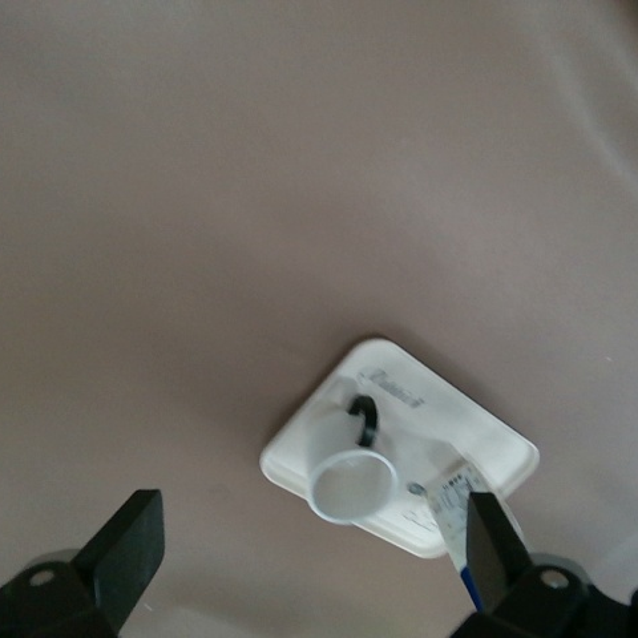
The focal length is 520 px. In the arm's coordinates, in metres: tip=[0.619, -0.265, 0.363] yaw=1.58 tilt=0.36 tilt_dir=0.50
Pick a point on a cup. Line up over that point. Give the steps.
Cup: pixel (352, 479)
Where the gripper would land: (267, 240)
Error right in the picture ≈ 0.071 m
Error up in the picture ≈ -0.260 m
Picture right, in the arm's axes = (cos(yaw), sin(yaw)) = (cos(1.58), sin(1.58)) = (-0.009, 1.000)
Picture up, in the arm's axes = (-sin(yaw), cos(yaw)) = (-1.000, -0.009)
Move = error right · picture right + error up · picture up = 0.071 · (-0.009, 1.000) + (-0.260) · (-1.000, -0.009) = (0.259, 0.073) m
Goal = tip + move = (0.619, -0.265) + (0.259, 0.073) = (0.878, -0.192) m
Distance to move = √(0.259² + 0.073²) = 0.269 m
Lined up to begin with (within 0.02 m)? 0.269 ≥ 0.02, so no
